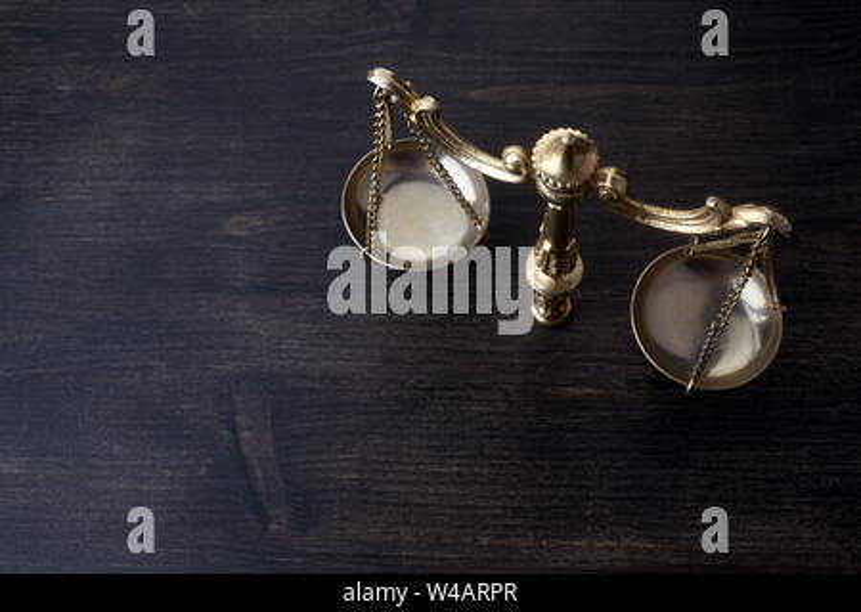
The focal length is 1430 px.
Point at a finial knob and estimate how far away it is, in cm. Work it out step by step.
Pixel: (563, 163)
Endpoints: (550, 197), (576, 131)
Size in the image = sqrt((576 - 550)^2 + (197 - 131)^2) = 71 px
Physical size ≈ 3.4 cm
Distance from the camera = focal length * physical size / size in the image = 1430 * 3.4 / 71 = 68.5 cm
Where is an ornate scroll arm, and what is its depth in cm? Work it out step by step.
Pixel: (685, 217)
Endpoints: (596, 192), (791, 230)
Size in the image = sqrt((791 - 596)^2 + (230 - 192)^2) = 199 px
Physical size ≈ 9.6 cm
Distance from the camera = focal length * physical size / size in the image = 1430 * 9.6 / 199 = 69.0 cm
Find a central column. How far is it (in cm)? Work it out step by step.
Pixel: (557, 224)
Endpoints: (550, 324), (567, 129)
Size in the image = sqrt((567 - 550)^2 + (324 - 129)^2) = 196 px
Physical size ≈ 10.0 cm
Distance from the camera = focal length * physical size / size in the image = 1430 * 10.0 / 196 = 73.0 cm
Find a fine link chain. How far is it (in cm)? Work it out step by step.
Pixel: (375, 165)
Endpoints: (370, 253), (381, 90)
Size in the image = sqrt((381 - 370)^2 + (253 - 90)^2) = 163 px
Physical size ≈ 8.3 cm
Distance from the camera = focal length * physical size / size in the image = 1430 * 8.3 / 163 = 72.8 cm
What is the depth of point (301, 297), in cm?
83.9
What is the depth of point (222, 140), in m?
0.87
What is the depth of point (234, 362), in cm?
83.0
